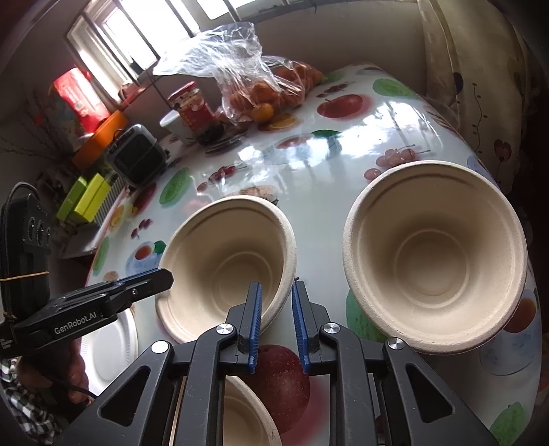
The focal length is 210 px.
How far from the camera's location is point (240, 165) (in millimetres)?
304

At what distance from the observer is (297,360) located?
14.0cm

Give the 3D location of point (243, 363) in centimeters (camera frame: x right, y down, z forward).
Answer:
(-1.1, 4.7, 6.6)

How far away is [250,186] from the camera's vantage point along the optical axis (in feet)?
0.876

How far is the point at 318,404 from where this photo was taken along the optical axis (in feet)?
0.376

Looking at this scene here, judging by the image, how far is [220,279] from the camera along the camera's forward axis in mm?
197

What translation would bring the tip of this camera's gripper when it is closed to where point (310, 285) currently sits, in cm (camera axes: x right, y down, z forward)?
(2.9, 0.6, 4.0)

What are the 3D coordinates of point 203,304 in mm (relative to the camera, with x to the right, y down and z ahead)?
(-66, 66, 182)

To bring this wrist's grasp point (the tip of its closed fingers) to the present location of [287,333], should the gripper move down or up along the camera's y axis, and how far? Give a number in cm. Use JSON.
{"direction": "down", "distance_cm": 4.3}

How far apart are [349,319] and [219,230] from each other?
0.455 feet

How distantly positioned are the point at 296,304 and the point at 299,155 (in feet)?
0.698

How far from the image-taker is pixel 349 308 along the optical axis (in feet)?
0.481

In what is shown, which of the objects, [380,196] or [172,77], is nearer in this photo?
[380,196]

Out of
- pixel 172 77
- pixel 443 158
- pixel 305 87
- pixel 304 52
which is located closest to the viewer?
pixel 443 158

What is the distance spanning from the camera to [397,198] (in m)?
0.138

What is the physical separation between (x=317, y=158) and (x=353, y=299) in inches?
6.78

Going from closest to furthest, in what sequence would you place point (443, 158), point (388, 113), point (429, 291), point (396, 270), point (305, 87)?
point (429, 291) < point (396, 270) < point (443, 158) < point (388, 113) < point (305, 87)

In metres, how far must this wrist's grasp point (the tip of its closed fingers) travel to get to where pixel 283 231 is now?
0.041

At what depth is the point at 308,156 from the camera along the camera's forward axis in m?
0.254

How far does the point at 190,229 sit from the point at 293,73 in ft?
1.146

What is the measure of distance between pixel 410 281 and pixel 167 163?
525mm

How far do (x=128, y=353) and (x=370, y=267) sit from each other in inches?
10.63

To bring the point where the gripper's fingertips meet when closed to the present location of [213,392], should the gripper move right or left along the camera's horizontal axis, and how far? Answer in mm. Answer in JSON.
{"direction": "left", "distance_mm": 19}

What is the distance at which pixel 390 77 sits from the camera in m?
0.290

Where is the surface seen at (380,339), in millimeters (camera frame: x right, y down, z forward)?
(76, 76, 125)

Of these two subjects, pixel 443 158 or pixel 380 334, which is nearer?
pixel 380 334

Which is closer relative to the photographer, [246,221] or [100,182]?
[246,221]
